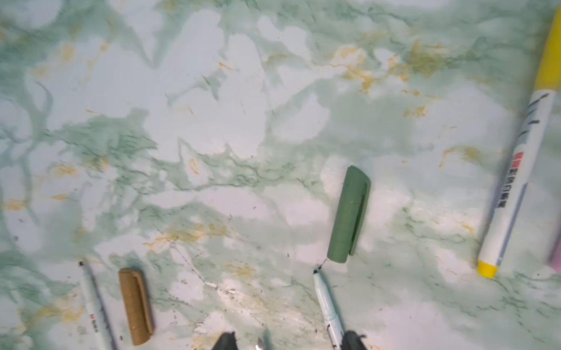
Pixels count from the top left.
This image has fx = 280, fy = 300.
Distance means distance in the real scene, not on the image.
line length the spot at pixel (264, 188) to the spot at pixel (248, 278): 2.5 inches
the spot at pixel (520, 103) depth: 6.1 inches
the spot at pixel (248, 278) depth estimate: 7.8 inches
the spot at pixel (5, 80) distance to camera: 10.1 inches
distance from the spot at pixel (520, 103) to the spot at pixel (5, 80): 15.7 inches
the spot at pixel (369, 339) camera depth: 7.0 inches
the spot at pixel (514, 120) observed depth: 6.1 inches
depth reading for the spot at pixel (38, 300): 10.1 inches
